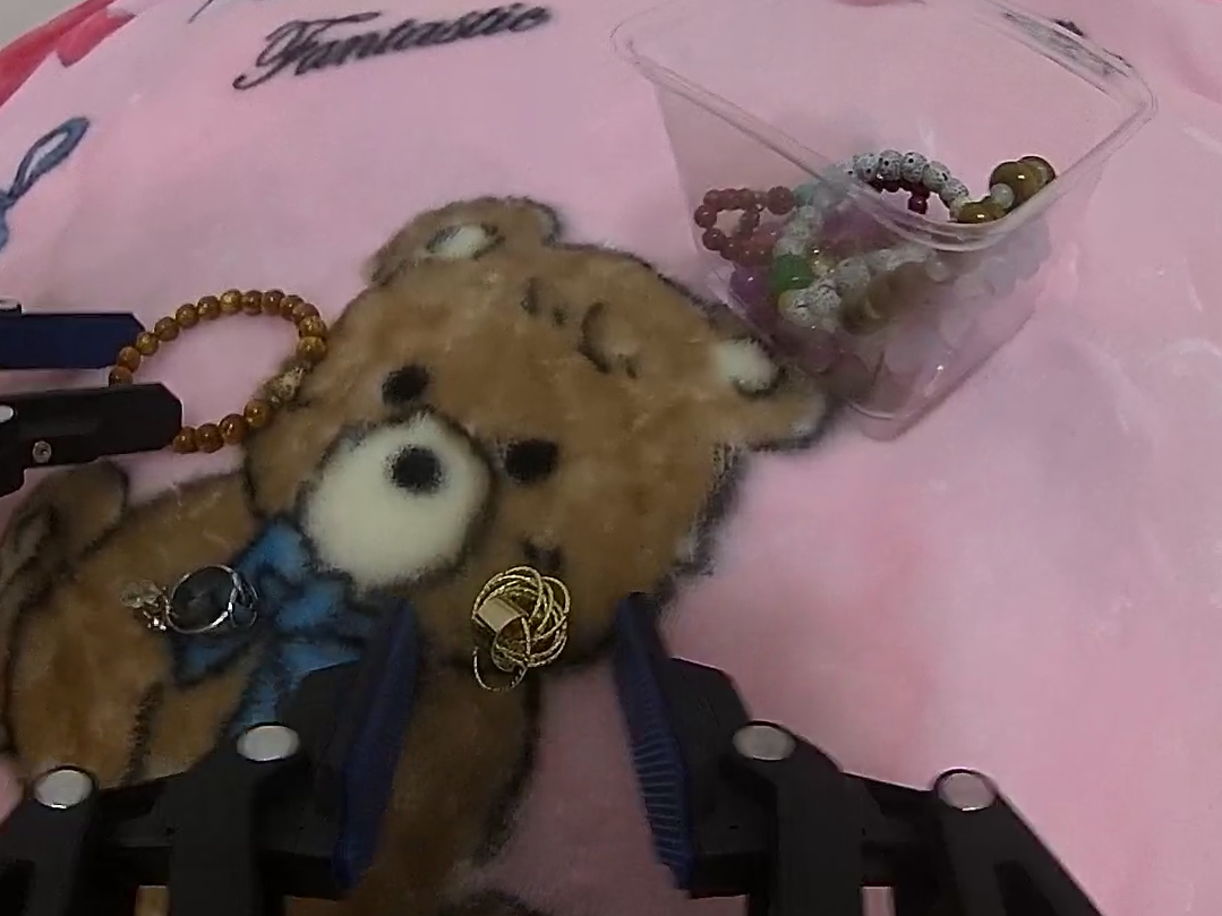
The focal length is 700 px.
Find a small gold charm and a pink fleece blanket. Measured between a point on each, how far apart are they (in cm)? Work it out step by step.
Small gold charm: at (520, 610), depth ~ 12.7 cm
Pink fleece blanket: at (502, 334), depth ~ 17.1 cm
Gap in the image plane ~ 5.8 cm
Depth gap = 17.1 - 12.7 = 4.4 cm
Total distance = sqrt(gap in the image plane**2 + depth gap**2) = sqrt(5.8**2 + 4.4**2) = 7.3 cm
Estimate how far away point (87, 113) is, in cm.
33.9
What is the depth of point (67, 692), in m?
0.13
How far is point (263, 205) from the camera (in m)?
0.23
